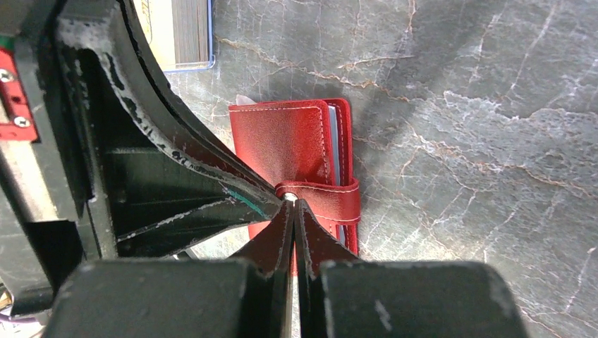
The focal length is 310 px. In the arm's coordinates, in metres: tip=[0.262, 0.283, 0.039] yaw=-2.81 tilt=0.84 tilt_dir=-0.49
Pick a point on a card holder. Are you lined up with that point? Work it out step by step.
Card holder: pixel (291, 134)
Going straight down, the gripper lands at: (329, 186)
Offset right in the picture ≈ -0.013 m
Offset up in the picture ≈ 0.032 m
Picture right, in the arm's axes = (cos(yaw), sin(yaw)) = (cos(-2.81), sin(-2.81)) = (-0.946, -0.326)
Picture up, in the arm's axes = (-sin(yaw), cos(yaw)) = (0.326, -0.946)
Move = offset right × picture right + offset up × picture up = -0.013 × (-0.946, -0.326) + 0.032 × (0.326, -0.946) = (0.023, -0.026) m
Goal = tip + move = (0.262, 0.283) + (0.023, -0.026) = (0.285, 0.257) m
Distance to move = √(0.023² + (-0.026)²) = 0.035 m
Lined up (within 0.02 m)? 0.035 ≥ 0.02, so no
